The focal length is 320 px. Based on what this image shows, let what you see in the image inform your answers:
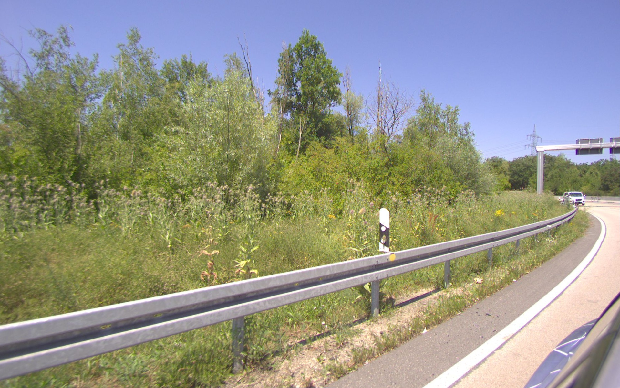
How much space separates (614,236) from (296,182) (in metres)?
12.0

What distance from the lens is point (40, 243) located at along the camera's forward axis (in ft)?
14.4

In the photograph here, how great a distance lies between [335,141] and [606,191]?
8907 cm

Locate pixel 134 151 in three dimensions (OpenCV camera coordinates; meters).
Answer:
(-7.91, -1.71, 14.80)

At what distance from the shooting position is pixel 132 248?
249 inches

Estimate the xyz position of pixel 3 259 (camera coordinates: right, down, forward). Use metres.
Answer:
(-3.54, 0.78, 3.75)

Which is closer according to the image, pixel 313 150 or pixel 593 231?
pixel 593 231

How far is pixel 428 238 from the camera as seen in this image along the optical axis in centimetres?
798

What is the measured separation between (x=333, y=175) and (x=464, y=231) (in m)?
8.13

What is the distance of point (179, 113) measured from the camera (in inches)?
440

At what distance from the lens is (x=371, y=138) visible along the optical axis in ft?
78.1

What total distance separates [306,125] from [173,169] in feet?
41.4

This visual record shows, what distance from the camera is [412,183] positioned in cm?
2112

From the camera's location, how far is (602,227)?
47.5 feet

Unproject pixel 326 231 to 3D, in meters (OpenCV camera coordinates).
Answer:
(0.47, 0.91, 7.43)

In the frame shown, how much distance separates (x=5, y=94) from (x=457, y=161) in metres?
25.1

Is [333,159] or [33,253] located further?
[333,159]

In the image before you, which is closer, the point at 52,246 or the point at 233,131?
the point at 52,246

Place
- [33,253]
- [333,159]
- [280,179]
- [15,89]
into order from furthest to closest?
1. [333,159]
2. [280,179]
3. [15,89]
4. [33,253]

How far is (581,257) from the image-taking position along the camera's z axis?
7.75 metres

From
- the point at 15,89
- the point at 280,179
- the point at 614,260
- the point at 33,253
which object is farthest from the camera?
the point at 280,179

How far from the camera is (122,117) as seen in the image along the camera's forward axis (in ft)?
51.7

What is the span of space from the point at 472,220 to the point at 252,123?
7824 millimetres
